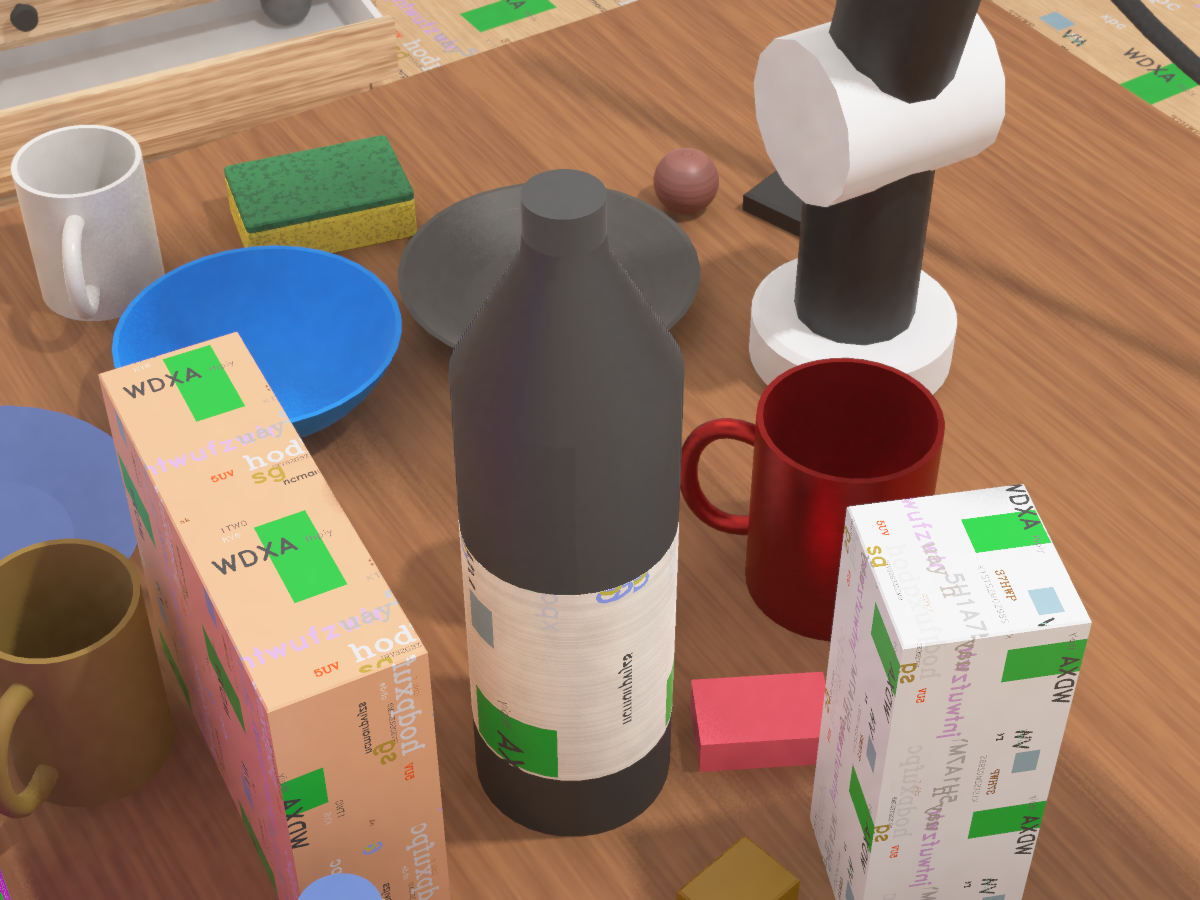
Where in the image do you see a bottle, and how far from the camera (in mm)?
[569,521], 721 mm

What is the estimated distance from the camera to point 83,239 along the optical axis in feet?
3.530

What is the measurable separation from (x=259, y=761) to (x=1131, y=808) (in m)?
0.386

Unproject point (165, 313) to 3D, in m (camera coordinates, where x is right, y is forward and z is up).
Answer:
(-0.239, 1.072, 0.075)

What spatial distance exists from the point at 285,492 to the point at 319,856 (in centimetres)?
14.1

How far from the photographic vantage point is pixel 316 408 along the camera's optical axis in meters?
1.054

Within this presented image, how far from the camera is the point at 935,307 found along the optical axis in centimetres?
106.7

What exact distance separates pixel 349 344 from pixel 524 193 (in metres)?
0.422

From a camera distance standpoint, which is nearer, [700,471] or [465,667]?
[465,667]

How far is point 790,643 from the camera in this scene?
0.935 meters

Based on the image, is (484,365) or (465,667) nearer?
(484,365)

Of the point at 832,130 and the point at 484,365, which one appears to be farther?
the point at 832,130

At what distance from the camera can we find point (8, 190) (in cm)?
207.6

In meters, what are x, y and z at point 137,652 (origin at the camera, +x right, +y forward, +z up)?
(-0.197, 0.831, -0.086)

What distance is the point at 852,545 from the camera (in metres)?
0.727

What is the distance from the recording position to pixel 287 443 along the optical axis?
787 mm

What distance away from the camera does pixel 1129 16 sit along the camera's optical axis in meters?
0.983

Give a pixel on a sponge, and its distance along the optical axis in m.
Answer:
(323, 197), 1.147 m

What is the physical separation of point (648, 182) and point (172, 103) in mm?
914
